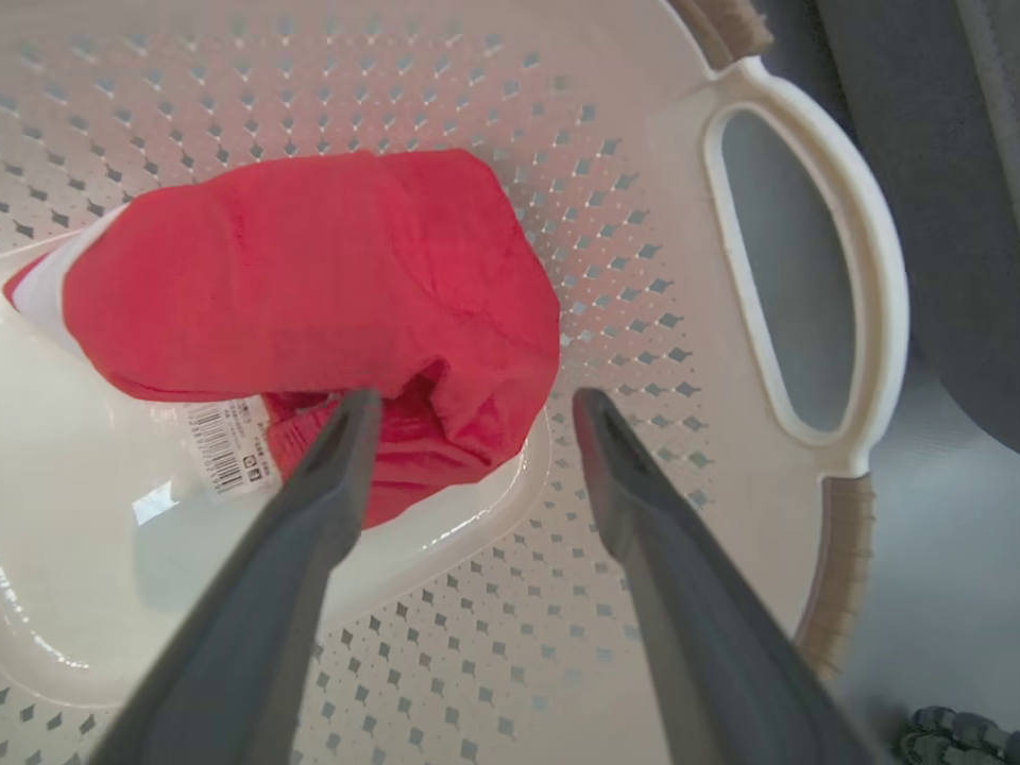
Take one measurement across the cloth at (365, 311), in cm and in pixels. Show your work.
Physical span: about 16.2 cm
Endpoints: (151, 192), (540, 408)
Span in the image = sqrt((540 - 151)^2 + (408 - 192)^2) = 445 px
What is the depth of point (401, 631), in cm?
19.9
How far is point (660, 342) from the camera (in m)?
0.180
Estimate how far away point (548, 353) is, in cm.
20.0
